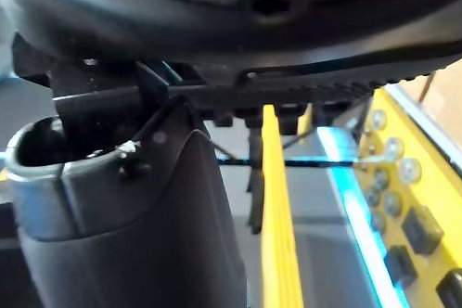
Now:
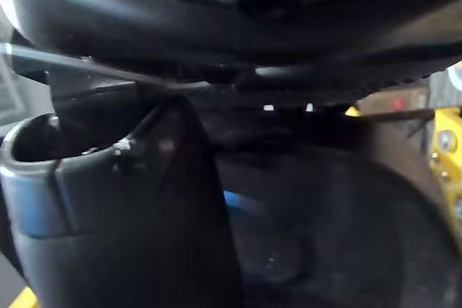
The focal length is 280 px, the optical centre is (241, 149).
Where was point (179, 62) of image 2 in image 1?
on the gripper
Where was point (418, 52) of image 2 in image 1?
on the gripper
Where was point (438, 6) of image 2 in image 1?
on the gripper
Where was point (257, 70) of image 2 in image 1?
on the gripper
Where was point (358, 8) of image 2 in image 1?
on the gripper
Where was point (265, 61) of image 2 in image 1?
on the gripper
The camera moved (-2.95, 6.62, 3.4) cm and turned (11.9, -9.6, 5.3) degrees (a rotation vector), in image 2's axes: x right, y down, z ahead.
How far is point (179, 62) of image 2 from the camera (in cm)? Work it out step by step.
Same point in image 1: it moves with the camera, so can't triangulate
Estimated depth: about 5.8 cm
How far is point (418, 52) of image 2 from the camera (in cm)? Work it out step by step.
Same point in image 1: it moves with the camera, so can't triangulate
Estimated depth: about 5.8 cm
